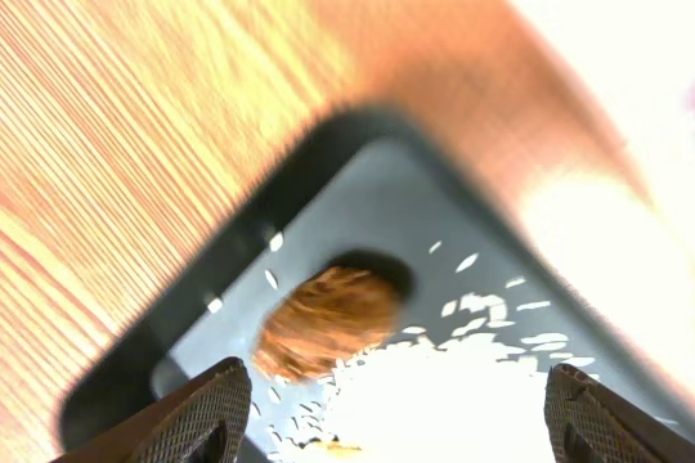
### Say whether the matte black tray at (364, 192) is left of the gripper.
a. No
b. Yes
b.

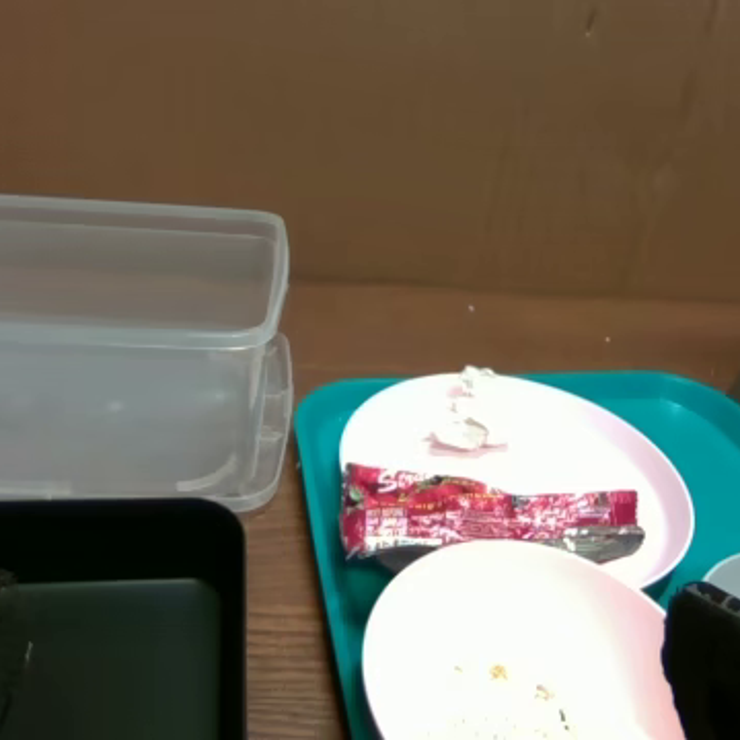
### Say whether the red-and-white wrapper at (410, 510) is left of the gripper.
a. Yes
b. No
b.

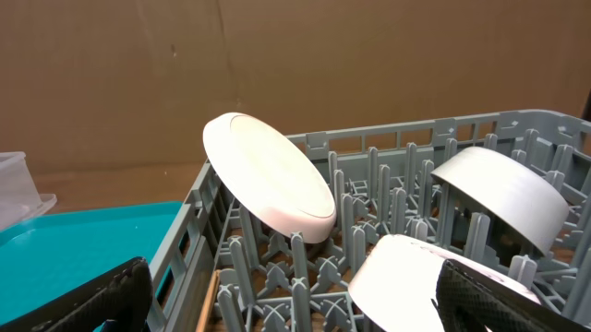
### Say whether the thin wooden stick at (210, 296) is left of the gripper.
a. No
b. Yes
b.

